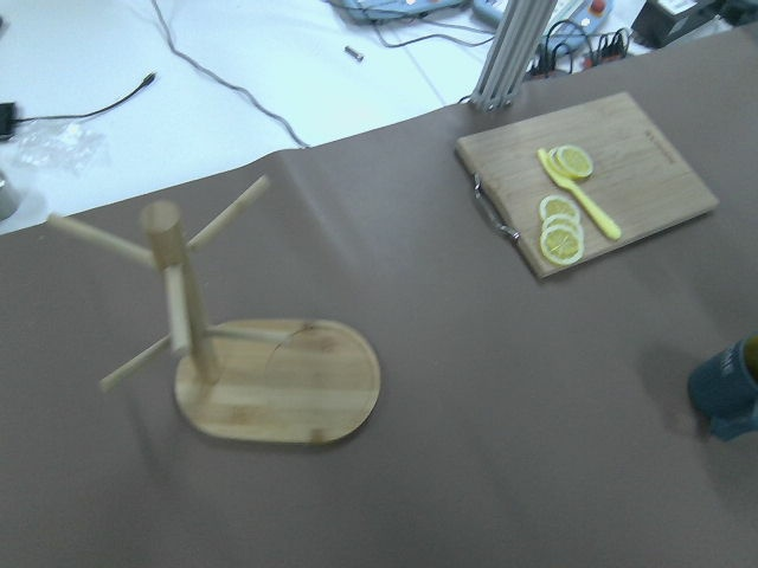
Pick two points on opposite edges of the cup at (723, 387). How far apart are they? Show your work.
Physical size ≈ 10.5 cm
Edges: (723, 352), (723, 439)
Size in pixels = 439 − 352 = 87 px
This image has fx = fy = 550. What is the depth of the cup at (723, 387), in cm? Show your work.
Depth = focal length × physical size / size in pixels = 550 × 10.5 / 87 = 66.4 cm
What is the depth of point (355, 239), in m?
0.71
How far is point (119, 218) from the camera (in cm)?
68.3
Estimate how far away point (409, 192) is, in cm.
76.3
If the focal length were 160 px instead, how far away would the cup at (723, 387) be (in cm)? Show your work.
Depth = focal length × physical size / size in pixels = 160 × 10.5 / 87 = 19.3 cm
